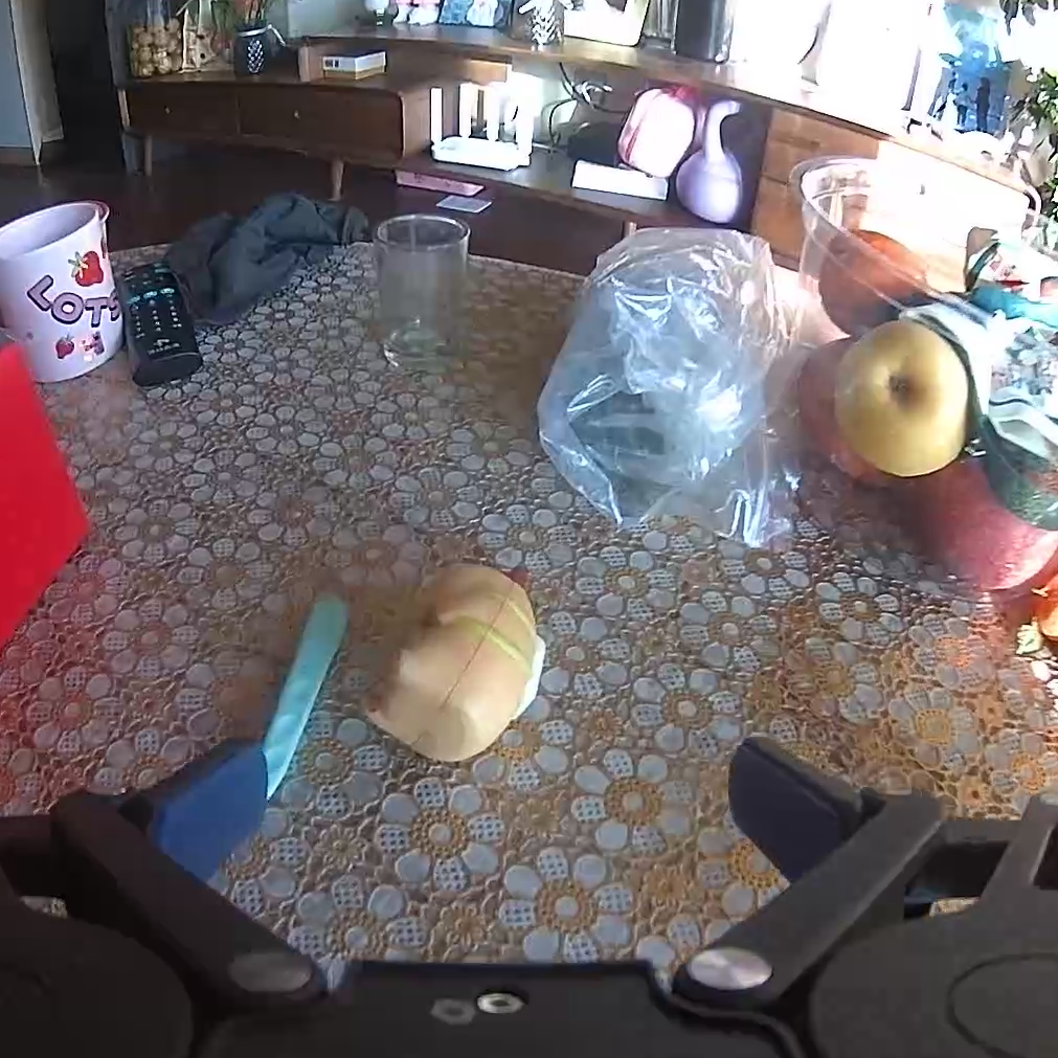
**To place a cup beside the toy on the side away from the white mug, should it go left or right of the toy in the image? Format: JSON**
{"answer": "right"}

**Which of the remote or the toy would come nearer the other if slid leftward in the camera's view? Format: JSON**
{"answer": "the toy"}

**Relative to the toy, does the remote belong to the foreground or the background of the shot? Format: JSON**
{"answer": "the background"}

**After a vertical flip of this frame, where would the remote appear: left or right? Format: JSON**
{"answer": "left"}

